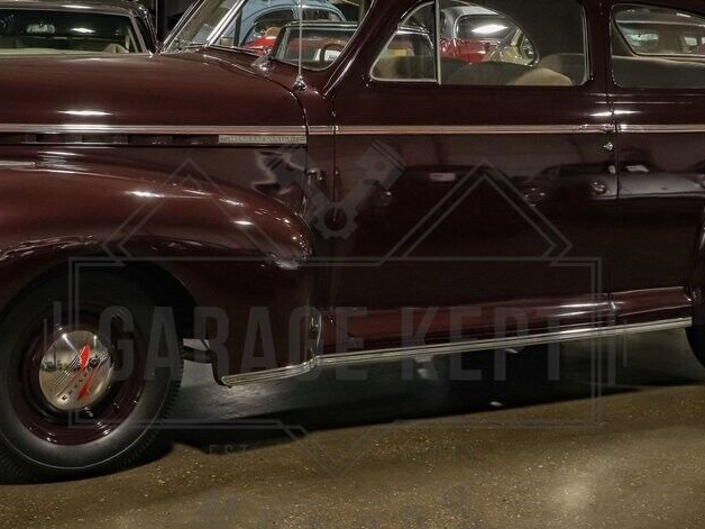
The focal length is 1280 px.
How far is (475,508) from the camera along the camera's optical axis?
4203 millimetres

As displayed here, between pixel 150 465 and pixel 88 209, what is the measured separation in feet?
3.26

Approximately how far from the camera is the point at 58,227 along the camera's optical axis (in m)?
3.96

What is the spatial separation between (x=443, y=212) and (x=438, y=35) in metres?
0.67

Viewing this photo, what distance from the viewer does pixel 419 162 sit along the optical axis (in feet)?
15.4

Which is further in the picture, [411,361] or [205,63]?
[411,361]

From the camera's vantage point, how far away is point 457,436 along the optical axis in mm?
4921

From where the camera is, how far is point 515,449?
4.80 m

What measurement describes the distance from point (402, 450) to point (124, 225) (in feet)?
4.57

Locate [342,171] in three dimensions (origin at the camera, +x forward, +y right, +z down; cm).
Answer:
(458, -3, -33)

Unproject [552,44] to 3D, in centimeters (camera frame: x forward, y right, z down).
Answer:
(507, 80, -87)

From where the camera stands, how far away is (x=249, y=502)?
418 centimetres

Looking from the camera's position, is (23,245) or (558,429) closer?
(23,245)

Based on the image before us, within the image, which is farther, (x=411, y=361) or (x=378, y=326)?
(x=411, y=361)

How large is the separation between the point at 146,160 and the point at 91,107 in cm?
26

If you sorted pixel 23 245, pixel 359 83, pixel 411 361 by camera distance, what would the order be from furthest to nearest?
1. pixel 411 361
2. pixel 359 83
3. pixel 23 245

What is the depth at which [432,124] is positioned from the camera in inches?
186

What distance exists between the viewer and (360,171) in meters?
4.61

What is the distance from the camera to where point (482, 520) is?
4102 millimetres

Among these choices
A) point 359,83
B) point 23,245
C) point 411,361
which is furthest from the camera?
point 411,361

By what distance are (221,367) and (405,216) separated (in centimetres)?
91

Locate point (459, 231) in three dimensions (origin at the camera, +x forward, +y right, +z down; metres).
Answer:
(4.83, 0.40, -0.12)

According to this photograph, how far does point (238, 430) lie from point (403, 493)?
83 centimetres
